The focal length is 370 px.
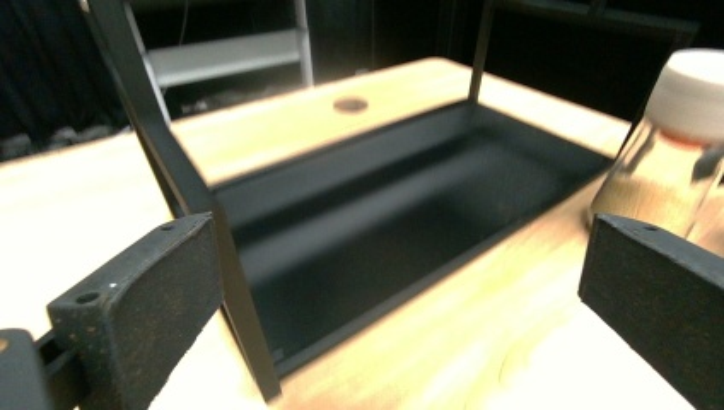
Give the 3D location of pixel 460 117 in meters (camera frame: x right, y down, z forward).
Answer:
(0.115, -0.104, 0.433)

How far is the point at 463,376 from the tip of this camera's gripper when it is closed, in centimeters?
15.5

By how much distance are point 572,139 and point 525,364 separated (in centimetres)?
27.5

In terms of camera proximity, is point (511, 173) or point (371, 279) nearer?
point (371, 279)

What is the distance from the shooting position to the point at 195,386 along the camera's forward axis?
21.8 centimetres

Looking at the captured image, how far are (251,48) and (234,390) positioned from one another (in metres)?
1.71

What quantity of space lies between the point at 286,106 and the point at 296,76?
1.93m

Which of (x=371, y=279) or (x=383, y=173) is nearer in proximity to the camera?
(x=371, y=279)

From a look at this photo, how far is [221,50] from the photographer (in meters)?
1.61

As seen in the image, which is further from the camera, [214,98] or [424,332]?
[214,98]

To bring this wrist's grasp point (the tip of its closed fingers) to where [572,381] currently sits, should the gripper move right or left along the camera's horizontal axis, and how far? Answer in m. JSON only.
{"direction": "right", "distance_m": 0.117}

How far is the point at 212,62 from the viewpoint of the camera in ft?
5.29

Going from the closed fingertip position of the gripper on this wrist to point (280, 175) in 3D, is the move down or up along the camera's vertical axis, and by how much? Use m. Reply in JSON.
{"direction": "up", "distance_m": 0.037}

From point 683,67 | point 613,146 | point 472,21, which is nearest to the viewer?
point 683,67

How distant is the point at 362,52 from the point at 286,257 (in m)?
2.01

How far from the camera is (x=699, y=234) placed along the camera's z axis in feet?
1.02

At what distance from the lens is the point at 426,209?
321 millimetres

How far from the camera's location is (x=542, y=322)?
25.3 cm

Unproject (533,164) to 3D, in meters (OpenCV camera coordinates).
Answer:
(0.169, -0.040, 0.364)

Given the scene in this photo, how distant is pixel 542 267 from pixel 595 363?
0.260 ft

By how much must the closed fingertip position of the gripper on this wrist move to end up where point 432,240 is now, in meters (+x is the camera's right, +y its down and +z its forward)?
(0.047, 0.020, 0.183)

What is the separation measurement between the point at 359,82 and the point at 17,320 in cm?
45.3

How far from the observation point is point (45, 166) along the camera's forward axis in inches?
15.54

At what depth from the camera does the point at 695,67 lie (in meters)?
0.21

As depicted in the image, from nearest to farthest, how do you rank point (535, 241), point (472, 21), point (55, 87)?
point (535, 241)
point (472, 21)
point (55, 87)

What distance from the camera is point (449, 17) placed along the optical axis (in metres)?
1.30

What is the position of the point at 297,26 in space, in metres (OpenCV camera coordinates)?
(-0.296, -0.829, 1.708)
